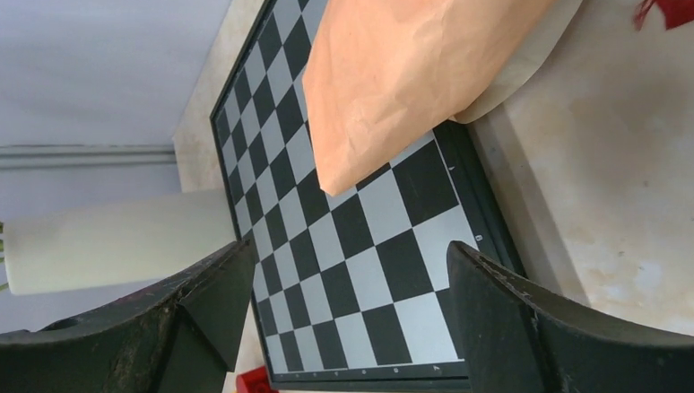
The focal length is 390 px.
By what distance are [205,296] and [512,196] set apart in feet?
0.471

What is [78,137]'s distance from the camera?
650 millimetres

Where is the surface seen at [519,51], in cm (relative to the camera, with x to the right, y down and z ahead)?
(6.5, -5.4, 14.3)

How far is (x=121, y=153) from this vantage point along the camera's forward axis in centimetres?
70.7

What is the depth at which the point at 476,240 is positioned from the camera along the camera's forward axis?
0.178m

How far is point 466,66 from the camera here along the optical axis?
0.423 feet

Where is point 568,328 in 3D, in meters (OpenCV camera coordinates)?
(0.039, 0.024, 0.067)

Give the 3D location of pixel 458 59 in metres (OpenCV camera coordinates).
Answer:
(0.037, -0.045, 0.127)

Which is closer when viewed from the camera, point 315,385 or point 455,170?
point 455,170

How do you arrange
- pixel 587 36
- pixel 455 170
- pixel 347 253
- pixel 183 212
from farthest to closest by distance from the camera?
pixel 183 212
pixel 347 253
pixel 455 170
pixel 587 36

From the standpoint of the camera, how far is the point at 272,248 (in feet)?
1.182

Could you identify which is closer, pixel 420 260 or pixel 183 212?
pixel 420 260

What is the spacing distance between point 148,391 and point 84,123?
0.670 meters

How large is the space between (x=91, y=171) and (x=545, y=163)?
75.1 cm

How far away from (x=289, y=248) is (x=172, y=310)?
0.248 m

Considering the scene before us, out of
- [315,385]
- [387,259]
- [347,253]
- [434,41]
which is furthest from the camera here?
[315,385]

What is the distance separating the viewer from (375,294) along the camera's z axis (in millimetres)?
243

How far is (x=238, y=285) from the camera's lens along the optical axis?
0.129 metres

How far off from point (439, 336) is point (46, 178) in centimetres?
71.6

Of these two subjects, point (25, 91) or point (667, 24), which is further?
point (25, 91)

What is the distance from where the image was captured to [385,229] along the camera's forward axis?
229 millimetres

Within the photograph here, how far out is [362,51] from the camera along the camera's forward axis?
0.147 m
